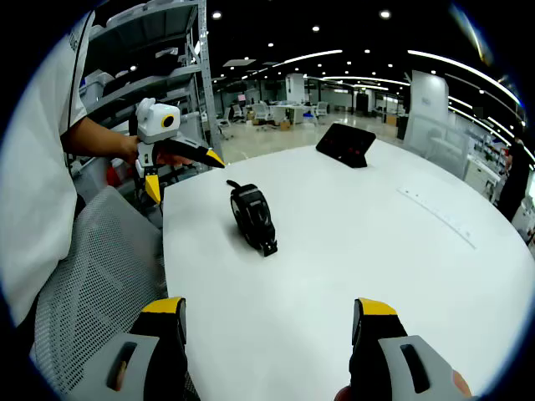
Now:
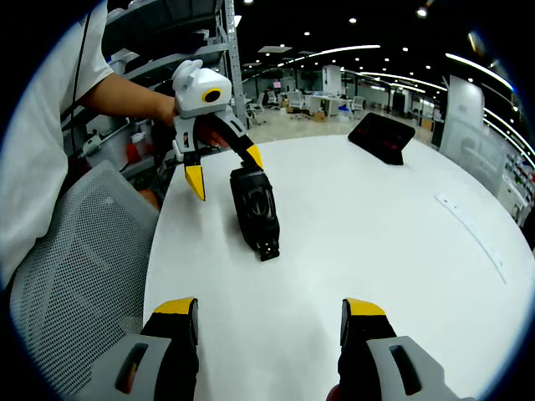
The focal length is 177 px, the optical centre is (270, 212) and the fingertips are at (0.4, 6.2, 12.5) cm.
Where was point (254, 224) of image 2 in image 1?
[257, 228]
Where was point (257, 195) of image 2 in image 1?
[257, 207]
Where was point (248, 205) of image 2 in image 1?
[252, 214]
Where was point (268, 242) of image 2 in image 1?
[268, 242]
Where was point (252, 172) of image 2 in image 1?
[249, 190]
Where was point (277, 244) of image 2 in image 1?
[275, 242]
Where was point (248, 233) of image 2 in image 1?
[252, 236]
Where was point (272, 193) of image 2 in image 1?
[267, 204]
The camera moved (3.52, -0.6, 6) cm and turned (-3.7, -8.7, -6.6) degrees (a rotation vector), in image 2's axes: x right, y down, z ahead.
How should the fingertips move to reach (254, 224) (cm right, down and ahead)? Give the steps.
In image 1: (257, 228)
Lens distortion: small
With the camera's turn undone = (257, 228) rotated by (3.7, 8.7, 6.6) degrees = (283, 216)
Disparity in x = 283 - 254 = 29 px
Pixels from centre = 283 - 270 = 13 px
Depth = (focal length * move right - pixels from centre * move ahead) / disparity = (177 * 3.52 - 13 * 6) / 29 = (623.04 - 78) / 29 = 545.04 / 29 = 18.8 cm
Right of the camera = (x - centre x) * depth / focal length = (254 - 270) * 18.8 / 177 = -1.7 cm
Down from the camera = (y - centre y) * depth / focal length = (224 - 212) * 18.8 / 177 = 1.3 cm
From the fingertips = (right, down, depth) - fingertips = (-1.7, 1.3, 18.8) - (0.4, 6.2, 12.5) = (-2.1, -4.9, 6.3) cm
Between the fingers? no
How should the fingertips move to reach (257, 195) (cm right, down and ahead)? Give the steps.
In image 1: (257, 207)
Lens distortion: small
With the camera's turn undone = (257, 207) rotated by (3.7, 8.7, 6.6) degrees = (285, 196)
Disparity in x = 285 - 257 = 28 px
Pixels from centre = 285 - 270 = 15 px
Depth = (focal length * move right - pixels from centre * move ahead) / disparity = (177 * 3.52 - 15 * 6) / 28 = (623.04 - 90) / 28 = 533.04 / 28 = 19.0 cm
Right of the camera = (x - centre x) * depth / focal length = (257 - 270) * 19.0 / 177 = -1.4 cm
Down from the camera = (y - centre y) * depth / focal length = (195 - 212) * 19.0 / 177 = -1.8 cm
From the fingertips = (right, down, depth) - fingertips = (-1.4, -1.8, 19.0) - (0.4, 6.2, 12.5) = (-1.8, -8.0, 6.5) cm
Between the fingers? no
